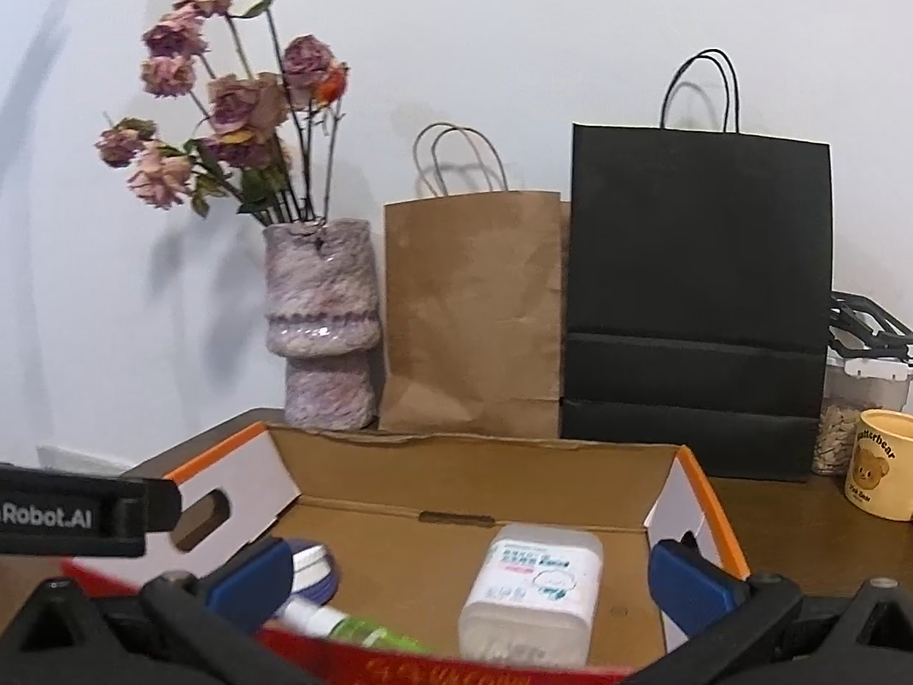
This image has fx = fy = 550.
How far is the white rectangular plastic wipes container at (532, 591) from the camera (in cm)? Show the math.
Actual span: about 6.6 cm
Edge pixels: (469, 588), (598, 603)
Span in pixels = sqrt((598 - 469)^2 + (603 - 588)^2) = 130 px
Depth = focal length * actual span / span in pixels = 550 * 6.6 / 130 = 27.9 cm
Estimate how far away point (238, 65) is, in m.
0.628
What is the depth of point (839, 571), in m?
0.324
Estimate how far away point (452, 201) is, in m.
0.569
